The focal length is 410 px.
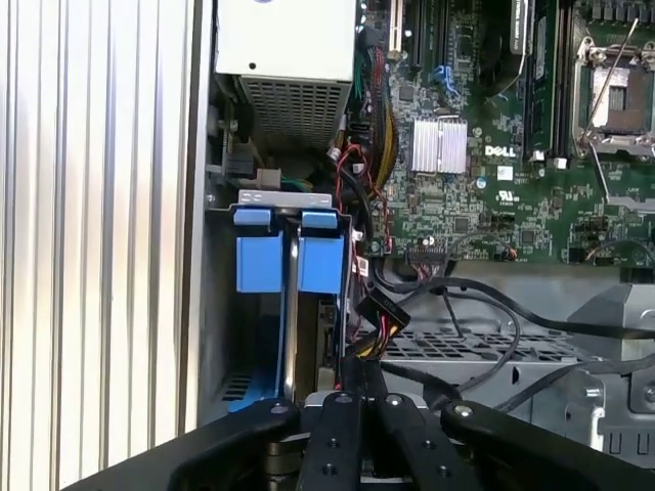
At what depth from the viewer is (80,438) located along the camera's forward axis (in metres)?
0.332

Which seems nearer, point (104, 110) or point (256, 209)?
point (256, 209)

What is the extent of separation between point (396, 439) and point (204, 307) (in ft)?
0.429

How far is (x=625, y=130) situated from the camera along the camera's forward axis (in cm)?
34.1

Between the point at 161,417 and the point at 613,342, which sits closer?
the point at 613,342

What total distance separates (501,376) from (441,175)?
0.163m

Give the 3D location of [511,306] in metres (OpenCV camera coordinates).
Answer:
(0.156, 0.047, 0.341)

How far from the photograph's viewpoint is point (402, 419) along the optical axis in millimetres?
99

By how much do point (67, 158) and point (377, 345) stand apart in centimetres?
30.0

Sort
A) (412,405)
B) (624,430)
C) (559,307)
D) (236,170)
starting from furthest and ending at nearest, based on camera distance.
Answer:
(559,307) > (624,430) > (236,170) > (412,405)

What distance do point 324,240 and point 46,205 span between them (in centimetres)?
26.9

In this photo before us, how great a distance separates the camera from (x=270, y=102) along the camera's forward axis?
0.215m

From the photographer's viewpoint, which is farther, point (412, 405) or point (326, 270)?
point (326, 270)

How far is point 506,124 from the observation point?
1.107 ft

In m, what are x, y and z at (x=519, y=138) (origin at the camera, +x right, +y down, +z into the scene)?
(0.161, -0.094, 0.337)

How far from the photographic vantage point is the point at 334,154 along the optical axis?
305 millimetres

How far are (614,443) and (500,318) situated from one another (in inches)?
4.62

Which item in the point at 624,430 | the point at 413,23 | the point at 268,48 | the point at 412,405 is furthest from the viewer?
the point at 413,23

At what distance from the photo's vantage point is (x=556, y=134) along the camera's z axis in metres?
0.323

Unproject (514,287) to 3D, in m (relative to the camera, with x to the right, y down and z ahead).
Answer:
(0.165, 0.033, 0.354)

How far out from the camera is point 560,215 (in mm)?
345

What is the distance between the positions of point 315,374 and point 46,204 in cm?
27.9

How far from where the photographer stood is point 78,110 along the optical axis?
0.331 m
